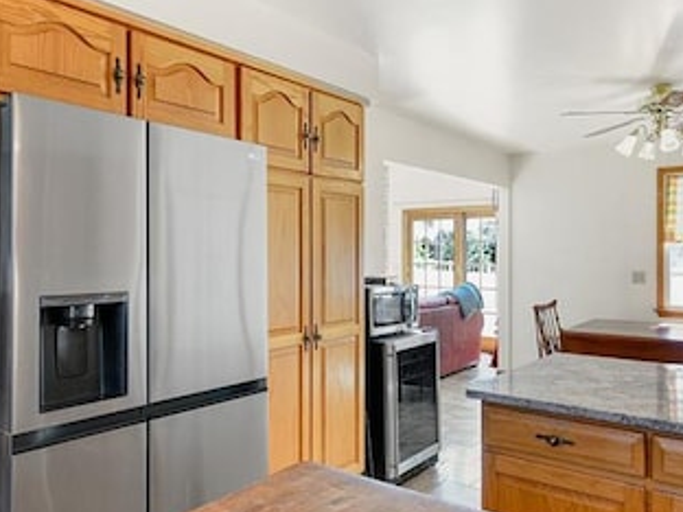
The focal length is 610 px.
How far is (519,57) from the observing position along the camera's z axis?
128 inches

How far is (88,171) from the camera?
1.80 meters

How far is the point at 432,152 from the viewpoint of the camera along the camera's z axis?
16.7 feet

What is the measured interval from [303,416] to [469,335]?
13.5ft

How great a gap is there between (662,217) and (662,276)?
1.84ft

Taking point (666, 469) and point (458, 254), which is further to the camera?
point (458, 254)

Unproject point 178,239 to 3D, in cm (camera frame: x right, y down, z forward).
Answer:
(-53, -5, 204)

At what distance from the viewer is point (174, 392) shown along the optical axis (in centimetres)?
200

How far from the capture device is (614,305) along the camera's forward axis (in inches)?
230

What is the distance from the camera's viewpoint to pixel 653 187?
562 cm

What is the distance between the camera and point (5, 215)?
167cm

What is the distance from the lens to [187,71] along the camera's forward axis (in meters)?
2.35

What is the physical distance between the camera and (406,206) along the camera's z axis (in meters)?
8.65

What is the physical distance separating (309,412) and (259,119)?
1384 mm

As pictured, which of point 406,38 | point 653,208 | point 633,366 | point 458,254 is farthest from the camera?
point 458,254

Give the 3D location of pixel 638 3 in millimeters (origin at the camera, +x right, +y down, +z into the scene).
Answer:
(1274, -1081, 2513)

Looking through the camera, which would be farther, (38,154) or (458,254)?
(458,254)

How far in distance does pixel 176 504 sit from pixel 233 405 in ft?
1.20

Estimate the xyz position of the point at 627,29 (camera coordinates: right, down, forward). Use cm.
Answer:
(137, -108, 280)

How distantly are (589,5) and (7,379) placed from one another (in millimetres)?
2570

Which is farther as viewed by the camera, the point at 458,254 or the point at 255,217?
the point at 458,254

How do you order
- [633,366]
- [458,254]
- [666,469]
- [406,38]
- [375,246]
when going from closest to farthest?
[666,469]
[633,366]
[406,38]
[375,246]
[458,254]

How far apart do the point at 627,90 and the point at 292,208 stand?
2464mm
